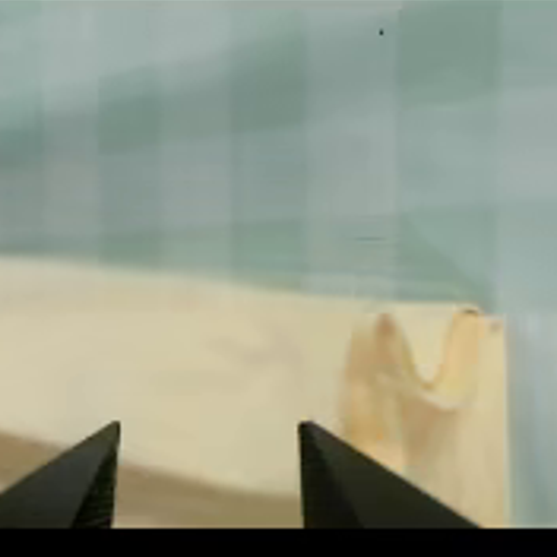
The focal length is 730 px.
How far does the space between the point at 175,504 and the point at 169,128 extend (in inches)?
7.22

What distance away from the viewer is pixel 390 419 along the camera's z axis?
0.991 feet

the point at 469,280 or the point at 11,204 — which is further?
the point at 11,204

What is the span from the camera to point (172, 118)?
0.354 metres

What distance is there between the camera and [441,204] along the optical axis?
0.295m

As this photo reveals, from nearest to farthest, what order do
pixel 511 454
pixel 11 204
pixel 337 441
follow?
pixel 337 441, pixel 511 454, pixel 11 204

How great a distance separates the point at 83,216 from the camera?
377mm

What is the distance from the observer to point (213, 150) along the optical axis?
1.124ft

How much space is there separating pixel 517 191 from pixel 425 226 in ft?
0.117

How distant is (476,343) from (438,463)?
0.050 m

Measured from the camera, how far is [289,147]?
1.068 ft

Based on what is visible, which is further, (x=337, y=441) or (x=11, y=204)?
(x=11, y=204)

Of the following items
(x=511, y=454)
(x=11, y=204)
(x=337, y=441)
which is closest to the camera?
(x=337, y=441)

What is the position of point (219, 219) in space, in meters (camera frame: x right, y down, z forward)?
(-0.028, -0.028, 0.341)

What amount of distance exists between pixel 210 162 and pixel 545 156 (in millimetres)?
145

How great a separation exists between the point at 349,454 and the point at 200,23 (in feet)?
0.811

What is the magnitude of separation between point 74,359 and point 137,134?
4.83 inches

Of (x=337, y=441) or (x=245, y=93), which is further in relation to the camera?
(x=245, y=93)

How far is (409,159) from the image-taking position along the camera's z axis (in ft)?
0.988

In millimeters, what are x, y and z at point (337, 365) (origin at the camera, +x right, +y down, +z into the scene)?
(25, 38, 315)

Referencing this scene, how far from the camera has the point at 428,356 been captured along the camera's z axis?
29.6 centimetres

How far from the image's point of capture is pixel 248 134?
335 mm

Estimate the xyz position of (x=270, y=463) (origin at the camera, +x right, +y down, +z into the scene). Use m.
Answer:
(-0.004, 0.084, 0.326)
